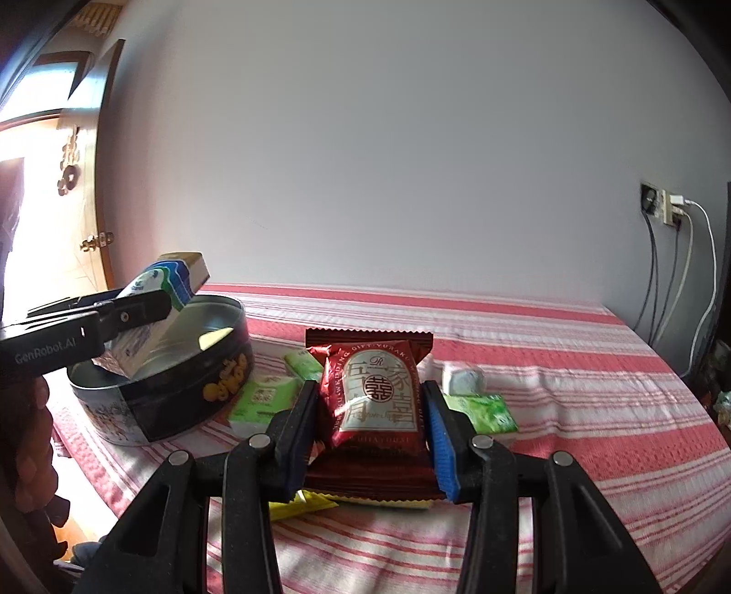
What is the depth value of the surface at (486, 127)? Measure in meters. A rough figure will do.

0.43 m

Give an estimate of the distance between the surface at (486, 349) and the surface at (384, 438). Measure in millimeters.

294 mm

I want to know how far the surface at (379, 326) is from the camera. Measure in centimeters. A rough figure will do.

42 cm

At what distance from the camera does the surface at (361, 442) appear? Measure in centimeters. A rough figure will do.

9 cm

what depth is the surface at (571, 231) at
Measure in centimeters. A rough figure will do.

45 cm

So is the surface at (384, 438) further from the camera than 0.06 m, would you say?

yes

